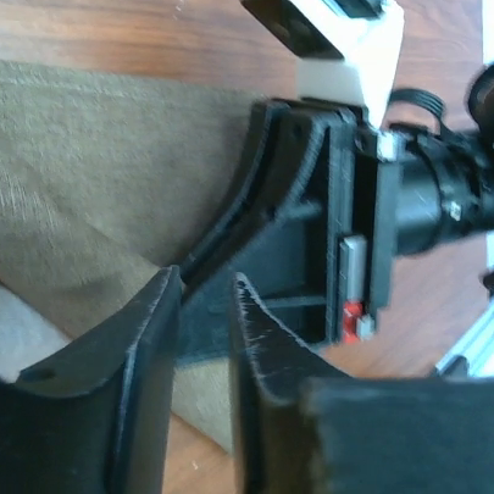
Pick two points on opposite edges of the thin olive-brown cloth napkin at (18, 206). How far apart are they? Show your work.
True size ≈ 8.2 cm
Endpoints: (4, 282), (44, 68)
Size in the image = √((44 - 4)² + (282 - 68)²) = 218 px
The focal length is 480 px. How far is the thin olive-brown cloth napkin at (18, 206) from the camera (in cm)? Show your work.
Distance from the camera = focal length × true size / size in the image = 480 × 8.2 / 218 = 18.1 cm
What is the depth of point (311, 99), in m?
0.210
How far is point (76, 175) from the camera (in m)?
0.193
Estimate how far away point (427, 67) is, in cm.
47.0
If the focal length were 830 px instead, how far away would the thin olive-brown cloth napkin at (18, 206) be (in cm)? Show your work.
Distance from the camera = focal length × true size / size in the image = 830 × 8.2 / 218 = 31.2 cm
